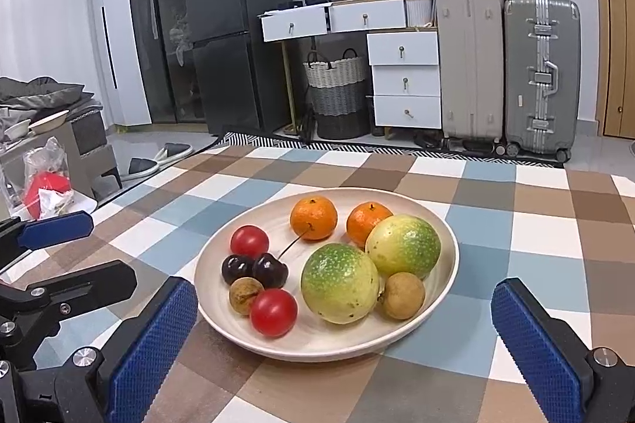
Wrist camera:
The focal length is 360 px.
1. Jaw opening for the orange near 313,219?
a) 2.0 centimetres
b) 9.5 centimetres
c) 4.3 centimetres
c
2. If you measured from the camera, would the plate near 313,340 or the orange near 313,219 be closer?
a) the plate
b) the orange
a
3. Tell me the distance between the camera and the red tomato near 274,311.
a) 22.2 centimetres
b) 6.1 centimetres
c) 11.7 centimetres
d) 3.2 centimetres
a
